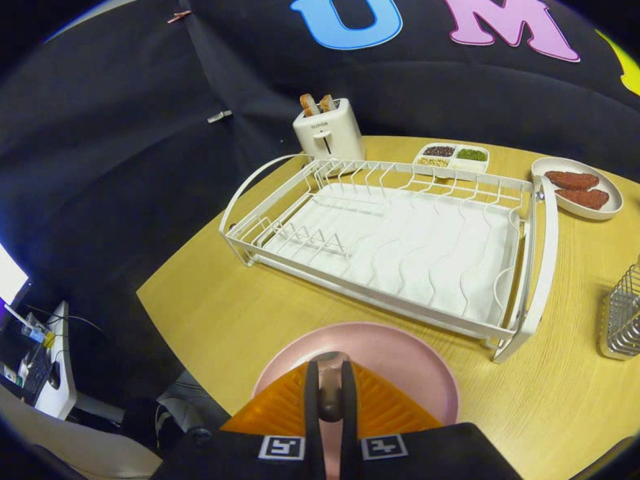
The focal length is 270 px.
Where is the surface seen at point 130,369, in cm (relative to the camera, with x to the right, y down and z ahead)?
(-76.6, 56.1, 74.5)

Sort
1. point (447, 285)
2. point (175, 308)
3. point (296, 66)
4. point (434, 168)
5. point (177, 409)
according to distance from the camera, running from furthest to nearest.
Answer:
point (177, 409) > point (296, 66) > point (175, 308) > point (434, 168) > point (447, 285)

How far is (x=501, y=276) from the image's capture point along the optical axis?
25.9cm

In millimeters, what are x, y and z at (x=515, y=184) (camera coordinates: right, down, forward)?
(256, -90, 280)

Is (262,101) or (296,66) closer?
(296,66)

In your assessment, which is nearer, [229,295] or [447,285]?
[447,285]

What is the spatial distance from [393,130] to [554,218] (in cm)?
66.7

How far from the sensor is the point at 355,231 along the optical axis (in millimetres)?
400

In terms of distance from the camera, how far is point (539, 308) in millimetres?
135

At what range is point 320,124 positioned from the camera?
1.548 feet

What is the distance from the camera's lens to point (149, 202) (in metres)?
0.749

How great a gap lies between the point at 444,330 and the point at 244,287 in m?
0.283

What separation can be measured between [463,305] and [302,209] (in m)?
0.336

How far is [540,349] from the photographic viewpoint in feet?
0.588

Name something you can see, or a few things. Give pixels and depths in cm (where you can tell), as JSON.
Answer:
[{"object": "wooden table", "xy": [563, 396]}, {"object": "dish rack", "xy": [392, 240], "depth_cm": 36.2}]

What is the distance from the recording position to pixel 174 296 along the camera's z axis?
42.4cm

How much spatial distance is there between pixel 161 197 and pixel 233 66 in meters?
0.598

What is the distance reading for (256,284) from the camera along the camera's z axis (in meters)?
0.384
